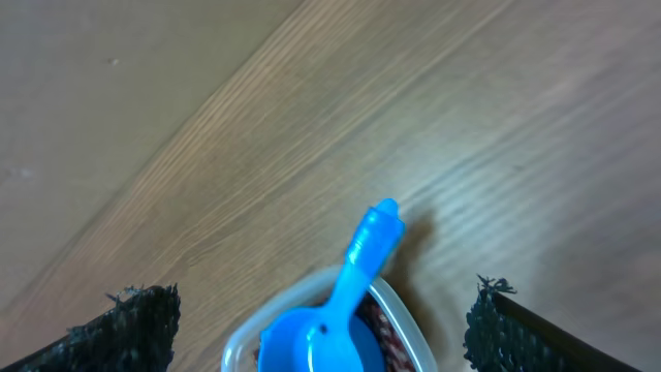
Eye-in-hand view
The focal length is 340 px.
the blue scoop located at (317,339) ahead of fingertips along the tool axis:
9 cm
